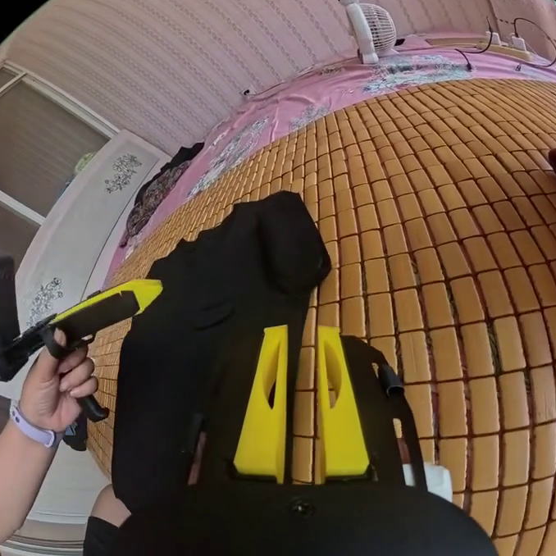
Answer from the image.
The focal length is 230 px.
Q1. Find the depth of the spot at (x=192, y=250). Give it in centimeters.
A1. 41.1 centimeters

Q2. From this vantage point, how far off is the spot at (x=390, y=349)? Give it in centimeters.
A2. 13.9 centimeters

Q3. Work out how far the spot at (x=390, y=349) is from the spot at (x=147, y=216). Give it in centimeters.
A3. 110.6 centimeters

Q4. What's the camera's distance to the spot at (x=147, y=216)? Give it in centimeters.
A4. 95.6 centimeters

Q5. whats closer to the camera the spot at (x=481, y=198) or the spot at (x=291, y=202)
A5. The spot at (x=481, y=198)

